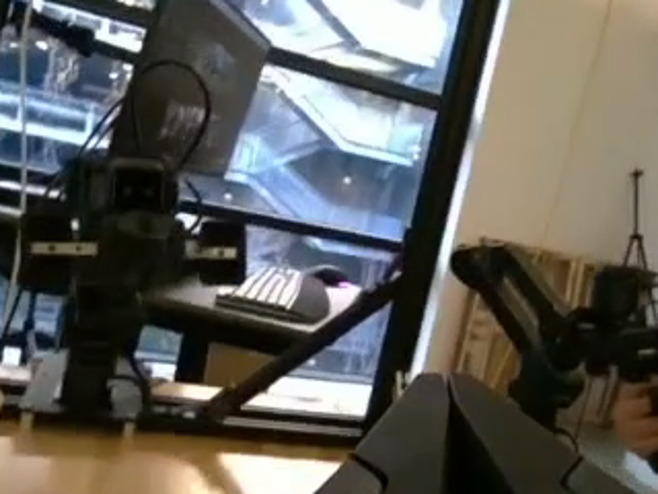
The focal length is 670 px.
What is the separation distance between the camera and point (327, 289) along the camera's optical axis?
152.3 centimetres

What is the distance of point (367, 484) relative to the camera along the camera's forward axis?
0.218ft

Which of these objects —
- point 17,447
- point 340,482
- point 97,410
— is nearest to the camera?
point 340,482

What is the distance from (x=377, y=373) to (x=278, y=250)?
2.921 meters

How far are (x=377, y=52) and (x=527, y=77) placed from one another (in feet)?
2.707

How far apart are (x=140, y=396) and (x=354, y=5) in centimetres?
322.1

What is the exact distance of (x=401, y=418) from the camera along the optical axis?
0.084 m

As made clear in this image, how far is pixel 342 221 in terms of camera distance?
12.397 feet

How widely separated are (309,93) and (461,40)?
293.6 cm

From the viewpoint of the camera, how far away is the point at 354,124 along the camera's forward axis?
3744mm

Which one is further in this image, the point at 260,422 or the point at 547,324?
the point at 547,324

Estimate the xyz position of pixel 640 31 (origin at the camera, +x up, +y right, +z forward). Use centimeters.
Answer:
(110.5, 160.5, 336.5)

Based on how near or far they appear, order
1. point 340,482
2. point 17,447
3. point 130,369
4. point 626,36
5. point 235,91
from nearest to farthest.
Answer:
point 340,482 → point 17,447 → point 130,369 → point 235,91 → point 626,36

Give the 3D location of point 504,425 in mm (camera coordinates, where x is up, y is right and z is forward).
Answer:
(-23, 22, 82)

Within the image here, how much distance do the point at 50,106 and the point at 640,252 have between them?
2.943m

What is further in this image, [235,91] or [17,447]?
[235,91]

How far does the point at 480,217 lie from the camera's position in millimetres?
3687

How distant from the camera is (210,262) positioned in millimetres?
631

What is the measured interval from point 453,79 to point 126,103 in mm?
589

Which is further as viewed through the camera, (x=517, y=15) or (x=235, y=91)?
(x=517, y=15)

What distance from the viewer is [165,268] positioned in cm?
56.8

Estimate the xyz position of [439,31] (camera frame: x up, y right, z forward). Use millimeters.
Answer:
(1200, 624, 3766)

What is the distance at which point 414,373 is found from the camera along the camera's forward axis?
2.793ft
